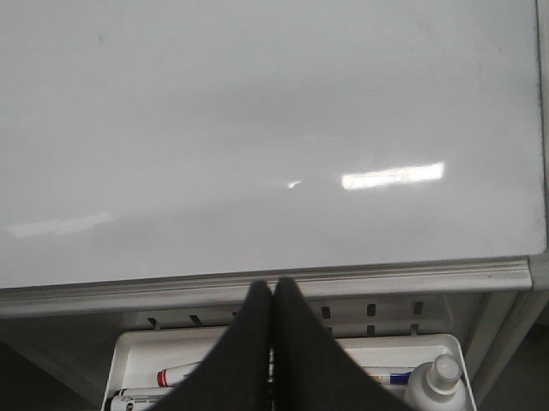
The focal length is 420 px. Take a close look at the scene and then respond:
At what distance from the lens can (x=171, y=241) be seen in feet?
0.86

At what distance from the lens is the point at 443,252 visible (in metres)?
0.24

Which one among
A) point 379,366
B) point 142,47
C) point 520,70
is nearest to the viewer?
point 520,70

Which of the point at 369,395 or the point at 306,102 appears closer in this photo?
the point at 369,395

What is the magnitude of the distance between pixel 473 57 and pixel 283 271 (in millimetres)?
161

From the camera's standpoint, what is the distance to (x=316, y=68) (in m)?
0.24

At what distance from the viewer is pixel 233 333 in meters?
0.08

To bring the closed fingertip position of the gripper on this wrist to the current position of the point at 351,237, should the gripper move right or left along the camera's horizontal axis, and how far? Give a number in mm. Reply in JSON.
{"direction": "right", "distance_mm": 43}

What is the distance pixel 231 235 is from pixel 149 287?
0.205 ft

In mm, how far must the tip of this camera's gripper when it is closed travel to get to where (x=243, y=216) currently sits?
141

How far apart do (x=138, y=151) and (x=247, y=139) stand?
0.226 ft

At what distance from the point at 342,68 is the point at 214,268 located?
142 mm

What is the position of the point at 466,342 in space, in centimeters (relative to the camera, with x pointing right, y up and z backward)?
(17.3, -13.4, -38.9)

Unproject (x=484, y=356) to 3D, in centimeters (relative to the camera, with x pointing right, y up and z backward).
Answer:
(19.6, -15.2, -40.3)

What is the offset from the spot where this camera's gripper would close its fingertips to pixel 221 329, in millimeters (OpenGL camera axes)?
(-55, -96, -287)

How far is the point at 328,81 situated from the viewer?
244 millimetres

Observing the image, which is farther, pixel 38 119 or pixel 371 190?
pixel 38 119

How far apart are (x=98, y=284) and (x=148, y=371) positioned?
0.16 meters

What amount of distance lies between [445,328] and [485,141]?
0.676ft

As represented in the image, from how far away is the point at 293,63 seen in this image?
0.24 metres

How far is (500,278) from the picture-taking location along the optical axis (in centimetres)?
23.6

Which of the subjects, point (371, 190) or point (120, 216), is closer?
point (371, 190)

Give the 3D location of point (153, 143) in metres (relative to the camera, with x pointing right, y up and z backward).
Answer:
(-0.077, 0.033, -0.260)

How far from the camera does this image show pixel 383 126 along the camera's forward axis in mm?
242

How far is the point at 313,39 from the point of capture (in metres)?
0.24

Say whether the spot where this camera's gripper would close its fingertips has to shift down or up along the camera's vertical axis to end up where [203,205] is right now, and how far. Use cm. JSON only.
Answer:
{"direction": "up", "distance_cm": 2.7}

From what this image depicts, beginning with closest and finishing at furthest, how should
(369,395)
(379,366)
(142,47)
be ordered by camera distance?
(369,395), (142,47), (379,366)
